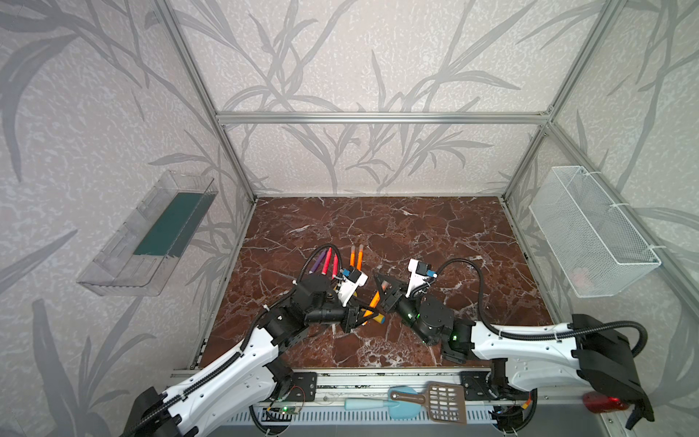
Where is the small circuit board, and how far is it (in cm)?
(285, 410), 71.8 cm
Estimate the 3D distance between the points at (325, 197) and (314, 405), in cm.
79.5
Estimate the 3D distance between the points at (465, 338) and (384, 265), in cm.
47.1
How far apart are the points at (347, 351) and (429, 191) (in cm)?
78.9
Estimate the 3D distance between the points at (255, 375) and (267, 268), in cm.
44.0
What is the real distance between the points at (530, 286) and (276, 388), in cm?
87.6
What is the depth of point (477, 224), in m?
1.146
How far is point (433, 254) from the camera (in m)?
1.047
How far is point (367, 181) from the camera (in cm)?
122.3
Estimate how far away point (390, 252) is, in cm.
105.0
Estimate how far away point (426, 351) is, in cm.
81.5
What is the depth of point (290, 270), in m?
0.993
